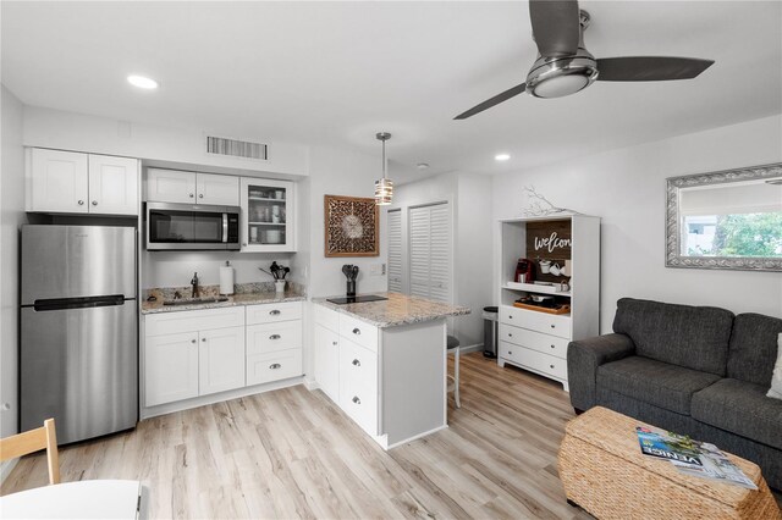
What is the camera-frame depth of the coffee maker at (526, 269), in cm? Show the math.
Edge pixels: (525, 258), (525, 283)
True span across the view: about 30.0 cm
Span in pixels = 283 - 258 = 25 px
Focal length: about 360 px
Depth = focal length * true span / span in pixels = 360 * 30.0 / 25 = 432.0 cm
